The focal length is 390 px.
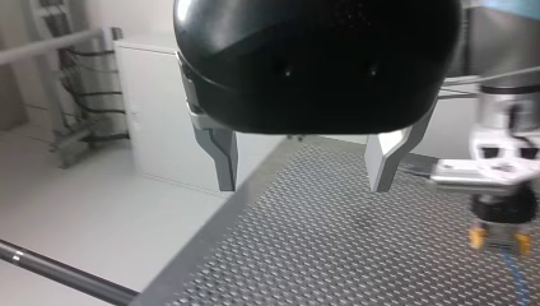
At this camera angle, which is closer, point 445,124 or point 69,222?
point 445,124

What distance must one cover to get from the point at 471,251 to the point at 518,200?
230 millimetres

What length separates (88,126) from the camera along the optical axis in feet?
7.329

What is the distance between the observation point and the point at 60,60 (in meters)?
2.046

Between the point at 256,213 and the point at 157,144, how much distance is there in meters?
1.325

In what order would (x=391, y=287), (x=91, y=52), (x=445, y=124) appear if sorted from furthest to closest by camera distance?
(x=91, y=52) > (x=445, y=124) > (x=391, y=287)

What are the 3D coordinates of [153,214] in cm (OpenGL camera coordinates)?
(-56.6, -23.3, -181.5)

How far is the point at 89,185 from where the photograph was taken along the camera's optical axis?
6.609 ft

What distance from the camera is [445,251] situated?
0.653 m

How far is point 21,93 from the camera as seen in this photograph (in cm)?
241.6

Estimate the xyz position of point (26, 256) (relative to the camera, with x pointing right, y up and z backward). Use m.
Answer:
(-0.419, -0.155, -0.654)

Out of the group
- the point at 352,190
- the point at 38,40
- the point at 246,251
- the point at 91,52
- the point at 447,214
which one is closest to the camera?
the point at 246,251

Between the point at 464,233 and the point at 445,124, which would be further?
the point at 445,124

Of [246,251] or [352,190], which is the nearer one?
[246,251]

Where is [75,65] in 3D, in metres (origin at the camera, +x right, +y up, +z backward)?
(-1.065, 0.533, -2.083)

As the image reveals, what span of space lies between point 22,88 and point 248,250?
7.798ft

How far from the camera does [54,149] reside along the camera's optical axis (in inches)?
80.32

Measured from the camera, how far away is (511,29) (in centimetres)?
37.2

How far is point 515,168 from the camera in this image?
1.256 feet

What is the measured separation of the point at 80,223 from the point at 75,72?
0.880 meters

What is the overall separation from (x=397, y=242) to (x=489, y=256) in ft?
0.484

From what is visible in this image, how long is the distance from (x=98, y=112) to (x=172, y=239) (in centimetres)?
103.1

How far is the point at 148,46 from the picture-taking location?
166.0cm
